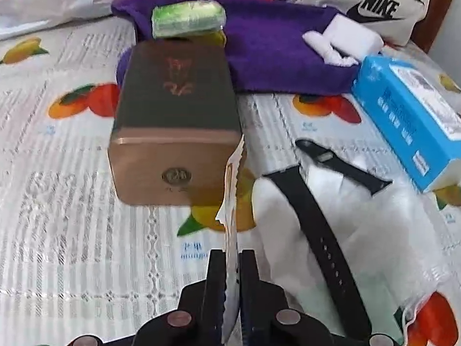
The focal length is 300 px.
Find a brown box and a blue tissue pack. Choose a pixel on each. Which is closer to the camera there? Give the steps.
Brown box: pixel (176, 125), depth ≈ 16.6 cm
Blue tissue pack: pixel (416, 121), depth ≈ 24.6 cm
Compare the depths: 16.6 < 24.6
Answer: brown box
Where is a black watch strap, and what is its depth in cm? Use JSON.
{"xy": [312, 229], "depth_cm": 18.9}
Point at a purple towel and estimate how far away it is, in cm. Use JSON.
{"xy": [273, 47], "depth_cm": 37.1}
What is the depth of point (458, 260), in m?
0.212
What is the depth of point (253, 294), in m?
0.088
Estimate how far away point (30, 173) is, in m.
0.199
